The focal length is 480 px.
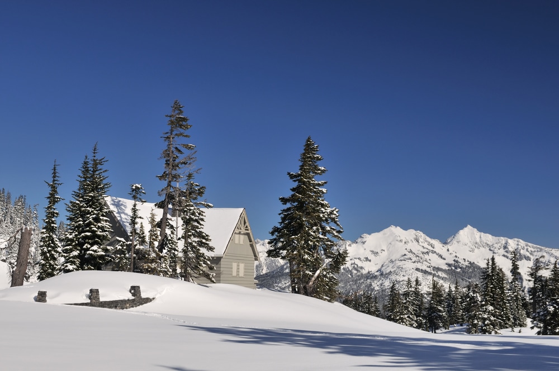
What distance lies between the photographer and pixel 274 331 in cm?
1454

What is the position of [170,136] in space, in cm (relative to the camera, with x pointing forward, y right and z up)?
(4056, -929, 416)

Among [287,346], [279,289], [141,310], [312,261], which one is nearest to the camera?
[287,346]

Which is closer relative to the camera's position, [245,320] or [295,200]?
[245,320]

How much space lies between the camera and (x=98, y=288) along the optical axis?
23.1m

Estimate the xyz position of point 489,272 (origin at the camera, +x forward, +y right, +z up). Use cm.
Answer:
(7119, 3133, -1306)

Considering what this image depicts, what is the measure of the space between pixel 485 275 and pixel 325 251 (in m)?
39.6

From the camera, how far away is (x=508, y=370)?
23.9ft

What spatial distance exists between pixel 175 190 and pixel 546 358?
34.1 m

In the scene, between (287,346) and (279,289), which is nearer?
(287,346)

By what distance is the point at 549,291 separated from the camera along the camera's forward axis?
5666 centimetres

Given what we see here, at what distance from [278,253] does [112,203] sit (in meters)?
17.4

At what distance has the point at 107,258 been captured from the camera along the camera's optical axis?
1620 inches

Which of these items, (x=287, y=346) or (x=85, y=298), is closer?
(x=287, y=346)

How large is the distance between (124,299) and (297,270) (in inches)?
777

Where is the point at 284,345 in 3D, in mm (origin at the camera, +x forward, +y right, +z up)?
(10148, 101, -3408)

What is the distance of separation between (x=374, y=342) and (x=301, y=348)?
3476 mm

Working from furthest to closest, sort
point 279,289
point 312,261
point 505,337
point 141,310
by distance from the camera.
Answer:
point 279,289 > point 312,261 > point 141,310 > point 505,337

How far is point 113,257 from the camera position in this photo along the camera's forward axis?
4050 centimetres

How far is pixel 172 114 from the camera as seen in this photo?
4053 cm

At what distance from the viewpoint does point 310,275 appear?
138 ft

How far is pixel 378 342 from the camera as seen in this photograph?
12680 millimetres

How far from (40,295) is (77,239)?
69.1ft
